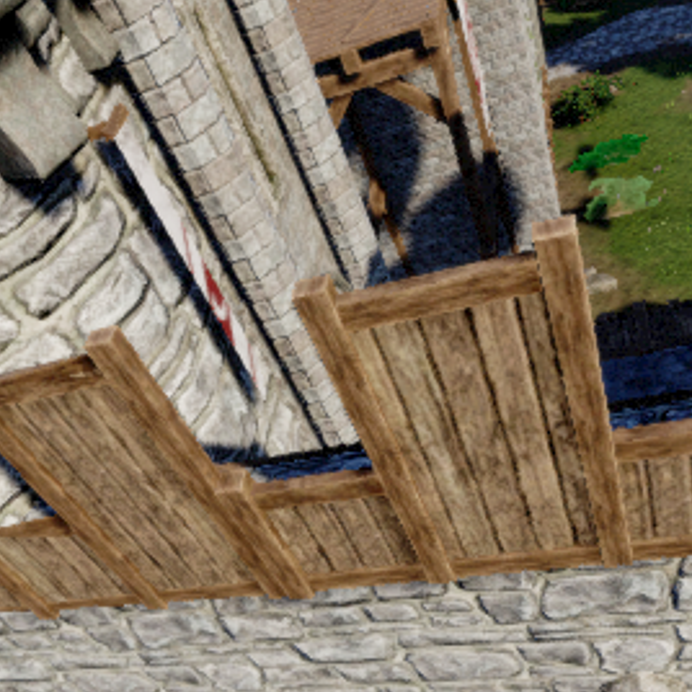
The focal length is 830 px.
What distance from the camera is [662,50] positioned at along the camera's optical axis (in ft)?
106

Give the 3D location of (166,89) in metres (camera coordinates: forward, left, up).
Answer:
(7.14, 1.48, 2.01)

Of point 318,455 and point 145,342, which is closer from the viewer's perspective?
point 318,455

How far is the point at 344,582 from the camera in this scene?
503 cm

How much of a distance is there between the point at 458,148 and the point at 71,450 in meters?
12.1

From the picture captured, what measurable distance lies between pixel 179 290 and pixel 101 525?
2.93 metres

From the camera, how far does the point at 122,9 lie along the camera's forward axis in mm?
6762

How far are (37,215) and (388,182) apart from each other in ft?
49.1

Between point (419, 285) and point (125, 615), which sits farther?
point (125, 615)

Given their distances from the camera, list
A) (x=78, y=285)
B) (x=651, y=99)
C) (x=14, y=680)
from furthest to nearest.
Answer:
(x=651, y=99) > (x=14, y=680) > (x=78, y=285)

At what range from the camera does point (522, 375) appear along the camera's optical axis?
380 cm

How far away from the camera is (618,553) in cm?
448

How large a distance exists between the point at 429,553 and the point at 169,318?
3478mm

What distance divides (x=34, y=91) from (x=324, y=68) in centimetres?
1404

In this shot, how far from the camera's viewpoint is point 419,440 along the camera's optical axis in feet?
13.6

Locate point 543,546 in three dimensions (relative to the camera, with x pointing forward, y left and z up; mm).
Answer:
(4590, -1114, -1156)

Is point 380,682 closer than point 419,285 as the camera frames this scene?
No

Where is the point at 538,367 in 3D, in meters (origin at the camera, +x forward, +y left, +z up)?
(3.76, -0.85, -0.13)

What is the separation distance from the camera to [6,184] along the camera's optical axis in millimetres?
5787

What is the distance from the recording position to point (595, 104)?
3026 cm

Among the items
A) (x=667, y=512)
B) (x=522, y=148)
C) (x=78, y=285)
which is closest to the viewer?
(x=667, y=512)

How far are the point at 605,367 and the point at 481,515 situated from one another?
28.6ft

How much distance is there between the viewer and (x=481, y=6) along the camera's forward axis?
17.8m
